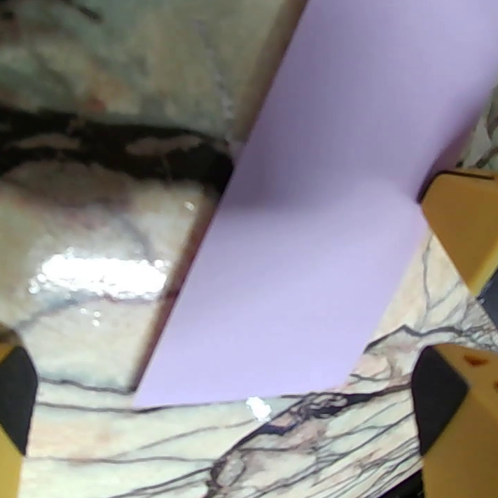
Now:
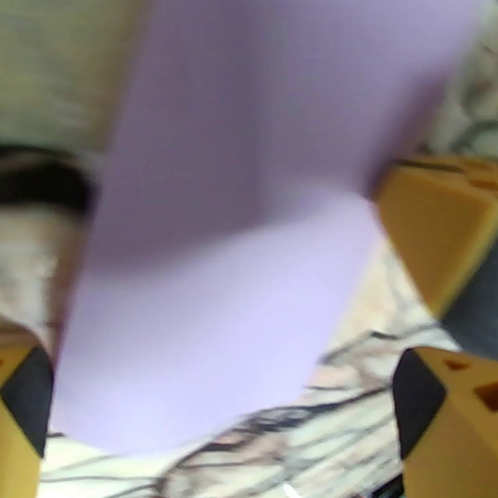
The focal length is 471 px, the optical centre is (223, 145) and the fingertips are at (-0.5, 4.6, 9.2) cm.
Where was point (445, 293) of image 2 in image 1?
[483, 274]
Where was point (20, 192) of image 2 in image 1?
[178, 171]
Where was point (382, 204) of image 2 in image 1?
[426, 206]
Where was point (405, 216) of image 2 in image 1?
[451, 213]
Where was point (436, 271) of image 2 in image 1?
[477, 254]
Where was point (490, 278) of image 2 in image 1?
out of view
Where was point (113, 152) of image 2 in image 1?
[249, 141]
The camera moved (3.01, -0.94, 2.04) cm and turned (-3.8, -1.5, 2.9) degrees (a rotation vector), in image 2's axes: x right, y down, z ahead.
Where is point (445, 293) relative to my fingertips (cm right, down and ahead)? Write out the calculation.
In image 1: (483, 274)
Lens distortion: small
Without the rotation = (483, 274) rotated by (3.8, 1.5, -2.9) degrees = (501, 229)
Disparity in y = 229 - 293 = -64 px
Pixels from centre = 229 - 145 = 84 px
Depth = (focal length * move down - pixels from centre * move ahead) / disparity = (471 * (-0.94) - 84 * 2.04) / (-64) = (-442.74 - 171.36) / (-64) = -614.1 / (-64) = 9.6 cm
Right of the camera ~ 5.2 cm
Down from the camera ~ 3.5 cm
From the fingertips = (right, down, depth) - fingertips = (5.2, 3.5, 9.6) - (-0.5, 4.6, 9.2) = (5.7, -1.1, 0.4) cm
Between the fingers? no
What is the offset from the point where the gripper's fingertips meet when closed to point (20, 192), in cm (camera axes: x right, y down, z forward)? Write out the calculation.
In image 1: (178, 171)
Lens distortion: too large to triangulate
Estimated depth ~ 7.9 cm
Right of the camera ~ -3.7 cm
Down from the camera ~ 0.8 cm
From the fingertips = (right, down, depth) - fingertips = (-3.7, 0.8, 7.9) - (-0.5, 4.6, 9.2) = (-3.2, -3.8, -1.3) cm
Between the fingers? no
